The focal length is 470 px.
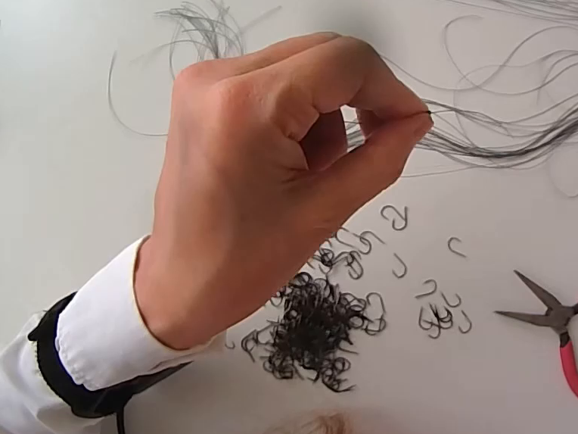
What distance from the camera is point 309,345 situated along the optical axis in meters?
0.28

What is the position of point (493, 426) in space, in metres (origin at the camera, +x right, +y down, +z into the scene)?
(0.130, 0.142, 0.266)

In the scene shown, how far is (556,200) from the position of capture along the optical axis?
0.27m

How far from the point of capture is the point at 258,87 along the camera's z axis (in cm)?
11.8

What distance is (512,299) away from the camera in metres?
0.27

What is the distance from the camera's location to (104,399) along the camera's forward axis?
0.645 ft

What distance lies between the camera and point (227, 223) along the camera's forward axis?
0.13 metres

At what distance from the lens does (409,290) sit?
0.28 meters

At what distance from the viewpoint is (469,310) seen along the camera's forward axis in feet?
0.89

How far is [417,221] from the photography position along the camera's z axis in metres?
0.28
